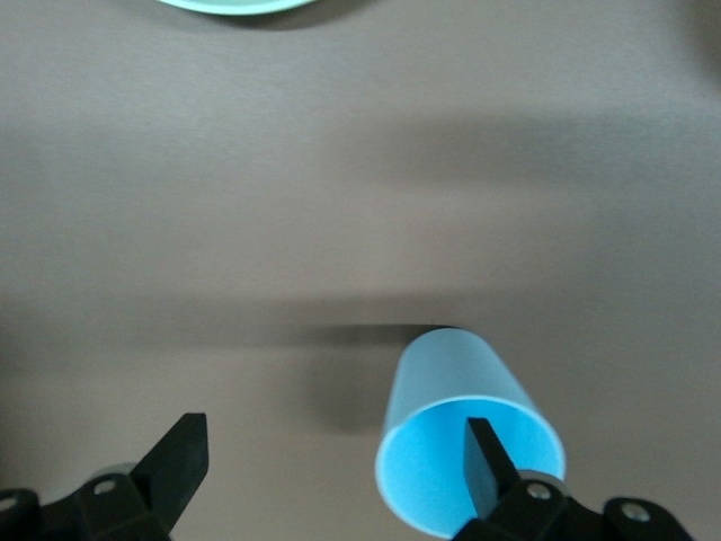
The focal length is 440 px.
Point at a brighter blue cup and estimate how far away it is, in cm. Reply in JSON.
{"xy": [452, 380], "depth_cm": 18.8}
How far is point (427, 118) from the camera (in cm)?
21.5
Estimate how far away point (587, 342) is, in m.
0.253
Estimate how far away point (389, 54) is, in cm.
20.6
